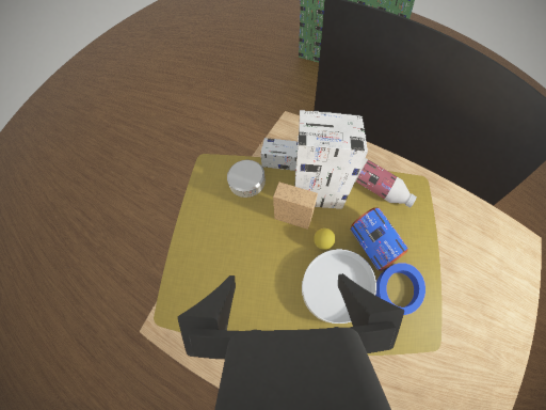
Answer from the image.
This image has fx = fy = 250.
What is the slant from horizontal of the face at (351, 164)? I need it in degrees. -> 90
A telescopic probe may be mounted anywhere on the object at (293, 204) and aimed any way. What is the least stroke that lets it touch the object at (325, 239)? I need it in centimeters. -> 2
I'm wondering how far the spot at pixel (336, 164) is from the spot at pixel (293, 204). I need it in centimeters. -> 10
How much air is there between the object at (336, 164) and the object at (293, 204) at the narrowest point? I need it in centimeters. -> 1
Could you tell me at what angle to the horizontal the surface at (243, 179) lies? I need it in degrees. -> 0
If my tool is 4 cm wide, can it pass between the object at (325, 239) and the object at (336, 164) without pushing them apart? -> yes
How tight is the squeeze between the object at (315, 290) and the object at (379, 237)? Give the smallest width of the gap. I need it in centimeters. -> 1
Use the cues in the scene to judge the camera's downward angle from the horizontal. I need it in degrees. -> 63
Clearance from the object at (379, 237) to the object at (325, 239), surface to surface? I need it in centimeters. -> 4
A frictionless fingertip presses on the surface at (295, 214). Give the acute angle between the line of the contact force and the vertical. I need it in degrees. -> 90
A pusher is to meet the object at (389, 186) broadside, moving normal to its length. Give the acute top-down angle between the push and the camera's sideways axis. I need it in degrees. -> 50
